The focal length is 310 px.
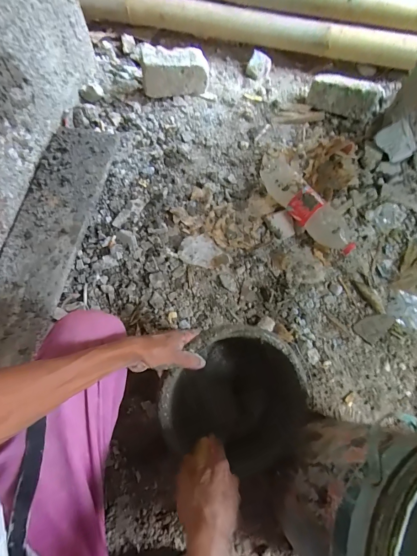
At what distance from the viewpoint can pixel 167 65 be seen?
0.894 metres

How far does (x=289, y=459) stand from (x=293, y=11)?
4.042ft

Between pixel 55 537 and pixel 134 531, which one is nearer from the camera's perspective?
pixel 55 537

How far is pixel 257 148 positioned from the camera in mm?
921

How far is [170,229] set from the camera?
32.49 inches

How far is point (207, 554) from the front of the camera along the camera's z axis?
306 millimetres

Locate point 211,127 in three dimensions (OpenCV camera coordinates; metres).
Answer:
(0.009, -0.470, 0.953)

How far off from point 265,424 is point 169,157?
741mm

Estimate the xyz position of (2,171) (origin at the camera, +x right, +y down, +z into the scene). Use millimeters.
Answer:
(-484, -251, 718)

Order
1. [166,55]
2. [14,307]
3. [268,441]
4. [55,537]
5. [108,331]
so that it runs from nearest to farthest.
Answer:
[55,537], [108,331], [268,441], [14,307], [166,55]

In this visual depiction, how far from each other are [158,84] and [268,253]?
61.3 centimetres

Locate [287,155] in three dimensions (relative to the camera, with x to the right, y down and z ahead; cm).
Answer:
(23.6, -36.6, 91.0)

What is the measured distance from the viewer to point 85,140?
2.712 ft

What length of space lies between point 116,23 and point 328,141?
34.03 inches

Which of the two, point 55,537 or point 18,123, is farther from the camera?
point 18,123

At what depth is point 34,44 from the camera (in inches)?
28.76

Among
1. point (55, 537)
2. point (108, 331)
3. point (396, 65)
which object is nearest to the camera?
point (55, 537)

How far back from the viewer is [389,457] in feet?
1.149

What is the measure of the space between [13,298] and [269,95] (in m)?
0.961

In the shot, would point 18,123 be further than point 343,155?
No

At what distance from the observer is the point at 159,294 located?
2.552 feet

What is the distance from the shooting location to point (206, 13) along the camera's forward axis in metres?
0.983

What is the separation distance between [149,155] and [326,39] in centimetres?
64.9
